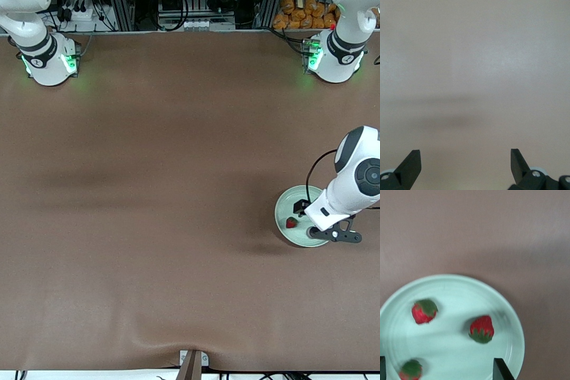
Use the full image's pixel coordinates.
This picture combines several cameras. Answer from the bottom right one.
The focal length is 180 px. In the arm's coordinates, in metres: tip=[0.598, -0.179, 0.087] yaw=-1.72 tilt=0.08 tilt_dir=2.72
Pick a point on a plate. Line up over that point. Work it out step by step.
Plate: at (380, 325)
Spot straight below the gripper: (445, 332)
Gap right in the image ~ -0.084 m
Gap up in the image ~ 0.017 m
Image right, in the arm's axes = (cos(yaw), sin(yaw)) = (cos(-1.72), sin(-1.72)) = (-0.149, -0.989)
Image up, in the arm's axes = (-sin(yaw), cos(yaw)) = (0.989, -0.149)
Move = gap right * image right + gap up * image up = -0.084 * (-0.149, -0.989) + 0.017 * (0.989, -0.149) = (0.029, 0.081) m
Goal = tip + move = (0.598, -0.179) + (0.029, 0.081) = (0.627, -0.098) m
Length of the move = sqrt(0.029**2 + 0.081**2) = 0.086 m
Lined up already (within 0.02 m)? 0.086 >= 0.02, so no
